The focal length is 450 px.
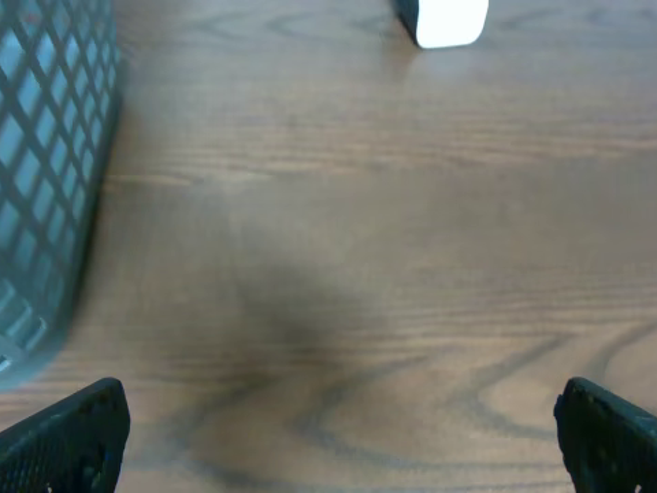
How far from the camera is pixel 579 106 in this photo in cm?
49.6

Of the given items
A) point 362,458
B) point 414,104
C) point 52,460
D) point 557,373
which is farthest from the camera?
point 414,104

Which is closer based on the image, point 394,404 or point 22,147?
point 22,147

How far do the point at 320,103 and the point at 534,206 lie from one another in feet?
0.785

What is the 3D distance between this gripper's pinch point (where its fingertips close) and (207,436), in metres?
0.224

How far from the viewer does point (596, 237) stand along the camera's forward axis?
1.288 ft

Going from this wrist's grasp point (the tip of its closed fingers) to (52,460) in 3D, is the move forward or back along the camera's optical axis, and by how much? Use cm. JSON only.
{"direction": "back", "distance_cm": 2.0}

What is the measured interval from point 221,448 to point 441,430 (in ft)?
0.473

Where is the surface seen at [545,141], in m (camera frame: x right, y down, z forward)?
(0.228, -0.110, 0.460)

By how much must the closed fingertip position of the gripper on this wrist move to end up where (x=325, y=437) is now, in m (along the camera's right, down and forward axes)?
(-0.004, 0.090, 0.193)

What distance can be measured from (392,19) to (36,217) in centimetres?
49.0

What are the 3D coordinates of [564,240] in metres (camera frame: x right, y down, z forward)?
(0.210, -0.005, 0.389)

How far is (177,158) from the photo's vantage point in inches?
16.46

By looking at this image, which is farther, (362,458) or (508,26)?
(508,26)

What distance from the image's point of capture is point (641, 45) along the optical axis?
0.576 meters

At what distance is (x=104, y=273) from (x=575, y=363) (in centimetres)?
36.4

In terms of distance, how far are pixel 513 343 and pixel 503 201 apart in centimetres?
14.0

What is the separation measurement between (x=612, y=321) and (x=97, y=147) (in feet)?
1.440

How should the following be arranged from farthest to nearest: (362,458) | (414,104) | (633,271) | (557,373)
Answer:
(414,104), (633,271), (557,373), (362,458)

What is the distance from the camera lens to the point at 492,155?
0.444 metres

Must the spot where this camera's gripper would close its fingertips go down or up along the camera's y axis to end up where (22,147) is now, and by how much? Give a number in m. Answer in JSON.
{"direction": "up", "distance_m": 0.086}

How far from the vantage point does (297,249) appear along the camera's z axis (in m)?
0.368

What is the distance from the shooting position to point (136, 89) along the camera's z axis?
47.0 centimetres

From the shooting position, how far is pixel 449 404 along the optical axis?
0.304 meters

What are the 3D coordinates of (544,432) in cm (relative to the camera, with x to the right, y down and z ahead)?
(14.7, 12.6, 29.6)

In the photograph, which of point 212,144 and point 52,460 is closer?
point 52,460

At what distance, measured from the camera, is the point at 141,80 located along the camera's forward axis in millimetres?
479
